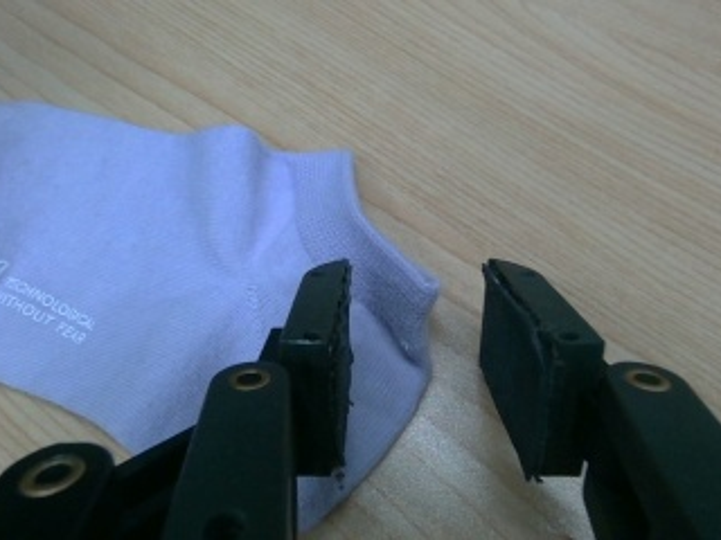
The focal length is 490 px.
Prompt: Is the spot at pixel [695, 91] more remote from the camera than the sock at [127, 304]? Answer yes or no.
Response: yes

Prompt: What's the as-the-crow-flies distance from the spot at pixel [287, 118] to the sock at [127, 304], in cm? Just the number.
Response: 7.4

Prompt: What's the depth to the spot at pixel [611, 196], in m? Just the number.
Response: 0.130

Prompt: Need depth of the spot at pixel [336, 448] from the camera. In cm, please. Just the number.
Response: 7.4

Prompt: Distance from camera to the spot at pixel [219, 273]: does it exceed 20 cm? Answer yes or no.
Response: no

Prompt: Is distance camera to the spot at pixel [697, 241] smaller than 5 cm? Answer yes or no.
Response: no

